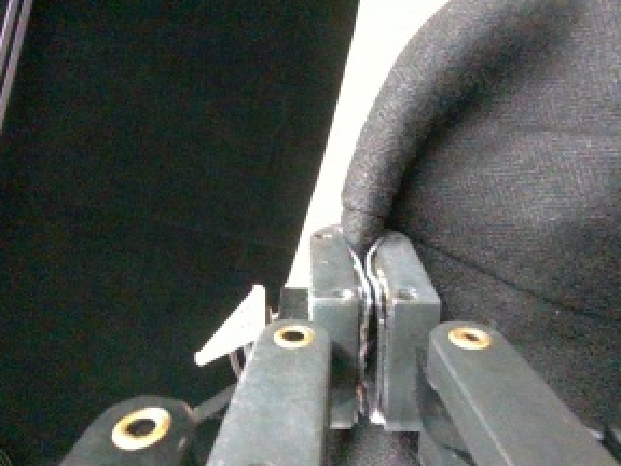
pixel (268, 24) depth (from camera) ... 120.0 cm.
pixel (244, 42) depth estimate ... 118.2 cm.
pixel (152, 369) distance from viewpoint ... 129.3 cm.
